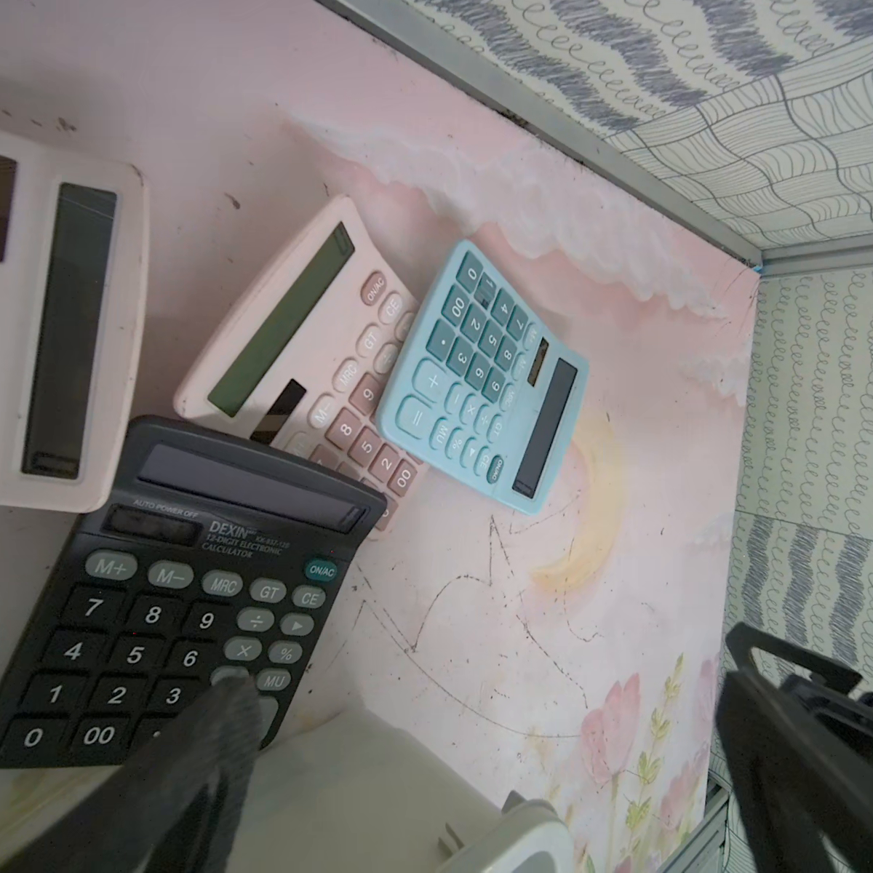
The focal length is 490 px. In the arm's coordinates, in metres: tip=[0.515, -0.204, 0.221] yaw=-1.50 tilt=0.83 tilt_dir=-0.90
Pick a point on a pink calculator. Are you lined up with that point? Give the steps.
Pink calculator: at (292, 368)
Where the gripper would land if lowered vertically: (237, 533)
Offset right in the picture: about 0.023 m
Offset up in the picture: about 0.072 m
Picture right, in the arm's axes = (cos(yaw), sin(yaw)) = (cos(-1.50), sin(-1.50)) = (0.071, -0.997)
Picture up, in the arm's axes = (-sin(yaw), cos(yaw)) = (0.997, 0.071)
Move = offset right * picture right + offset up * picture up = 0.023 * (0.071, -0.997) + 0.072 * (0.997, 0.071) = (0.073, -0.018) m
Goal = tip + move = (0.515, -0.204) + (0.073, -0.018) = (0.588, -0.222) m
Length of the move = sqrt(0.073^2 + (-0.018)^2) = 0.075 m
Lined up (within 0.02 m)? 0.075 >= 0.02, so no
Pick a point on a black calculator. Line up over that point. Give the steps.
Black calculator: at (190, 592)
Where the gripper would land if lowered vertically: (237, 533)
Offset right in the picture: about -0.018 m
Offset up in the picture: about -0.023 m
Picture right, in the arm's axes = (cos(yaw), sin(yaw)) = (cos(-1.50), sin(-1.50)) = (0.071, -0.997)
Picture up, in the arm's axes = (-sin(yaw), cos(yaw)) = (0.997, 0.071)
Move = offset right * picture right + offset up * picture up = -0.018 * (0.071, -0.997) + (-0.023) * (0.997, 0.071) = (-0.024, 0.016) m
Goal = tip + move = (0.515, -0.204) + (-0.024, 0.016) = (0.491, -0.188) m
Length of the move = sqrt((-0.024)^2 + 0.016^2) = 0.029 m
Already lined up (within 0.02 m)? 0.029 >= 0.02, so no
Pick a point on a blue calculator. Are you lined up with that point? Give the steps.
Blue calculator: at (486, 389)
Where the gripper would land if lowered vertically: (237, 533)
Offset right in the picture: about 0.142 m
Offset up in the picture: about 0.064 m
Picture right, in the arm's axes = (cos(yaw), sin(yaw)) = (cos(-1.50), sin(-1.50)) = (0.071, -0.997)
Picture up, in the arm's axes = (-sin(yaw), cos(yaw)) = (0.997, 0.071)
Move = offset right * picture right + offset up * picture up = 0.142 * (0.071, -0.997) + 0.064 * (0.997, 0.071) = (0.074, -0.137) m
Goal = tip + move = (0.515, -0.204) + (0.074, -0.137) = (0.589, -0.341) m
Length of the move = sqrt(0.074^2 + (-0.137)^2) = 0.156 m
Lined up (within 0.02 m)? 0.156 >= 0.02, so no
